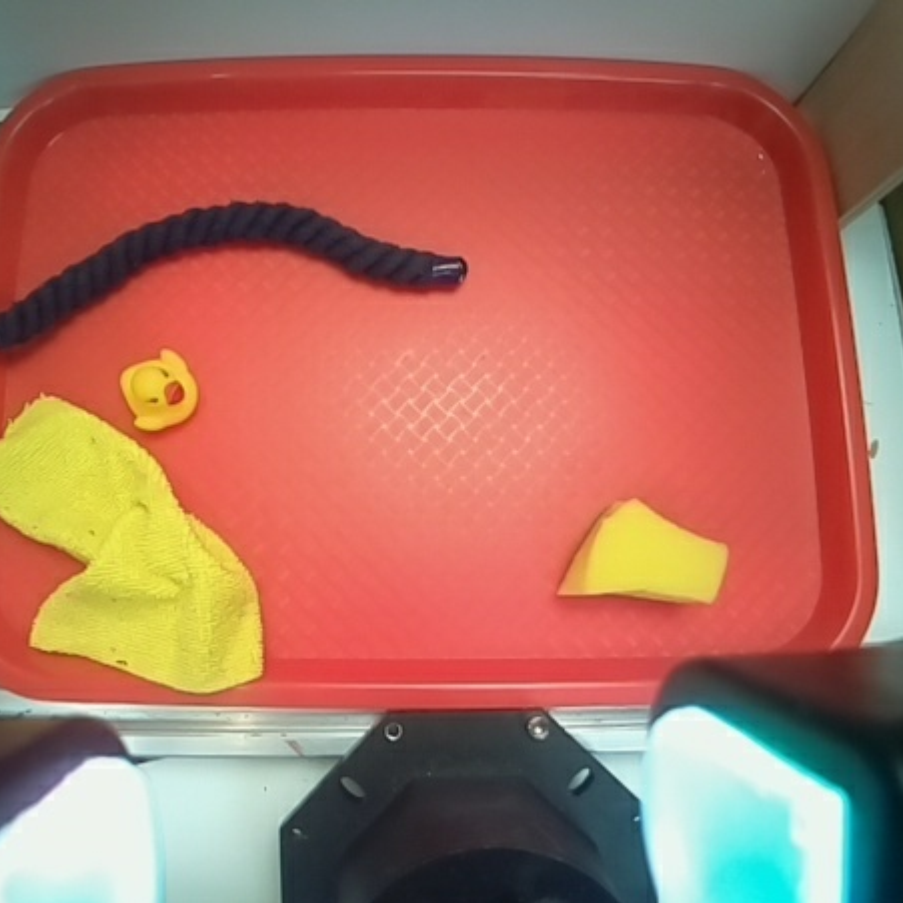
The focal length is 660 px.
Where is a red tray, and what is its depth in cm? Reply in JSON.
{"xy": [599, 121], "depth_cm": 33.3}
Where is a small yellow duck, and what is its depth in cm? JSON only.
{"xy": [163, 391], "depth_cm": 29.8}
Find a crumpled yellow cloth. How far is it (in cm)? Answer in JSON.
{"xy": [121, 551], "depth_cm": 27.1}
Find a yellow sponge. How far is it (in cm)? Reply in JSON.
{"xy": [643, 553], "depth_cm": 28.6}
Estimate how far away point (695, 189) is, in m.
0.329
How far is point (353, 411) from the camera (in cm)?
31.0
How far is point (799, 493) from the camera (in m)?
0.314
